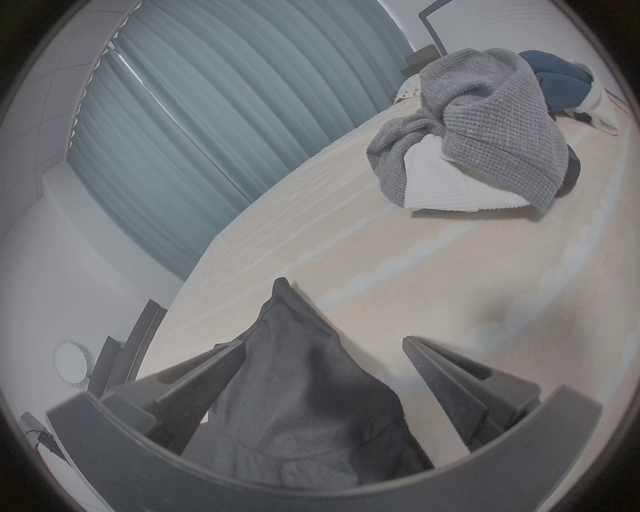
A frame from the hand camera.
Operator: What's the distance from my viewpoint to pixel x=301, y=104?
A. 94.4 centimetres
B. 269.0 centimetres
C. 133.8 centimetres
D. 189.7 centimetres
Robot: A.
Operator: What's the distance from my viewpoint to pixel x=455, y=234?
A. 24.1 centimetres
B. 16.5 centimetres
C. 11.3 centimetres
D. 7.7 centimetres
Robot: C.
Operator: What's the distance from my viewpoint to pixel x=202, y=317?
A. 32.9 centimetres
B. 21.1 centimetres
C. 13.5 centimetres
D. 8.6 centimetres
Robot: A.
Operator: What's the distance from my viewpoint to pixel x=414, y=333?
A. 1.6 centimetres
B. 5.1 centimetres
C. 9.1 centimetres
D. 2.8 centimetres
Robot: C.
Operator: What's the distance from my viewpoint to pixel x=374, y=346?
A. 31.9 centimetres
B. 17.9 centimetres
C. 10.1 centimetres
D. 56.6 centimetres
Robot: C.
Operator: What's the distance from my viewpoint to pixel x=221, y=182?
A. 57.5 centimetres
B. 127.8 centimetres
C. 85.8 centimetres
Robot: B.
